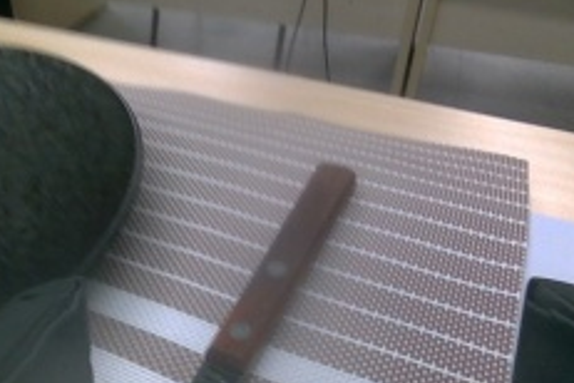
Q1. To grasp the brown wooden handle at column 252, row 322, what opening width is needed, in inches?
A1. Roughly 0.5 in.

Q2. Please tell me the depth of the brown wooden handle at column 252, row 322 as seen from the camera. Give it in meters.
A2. Looks like 0.162 m.

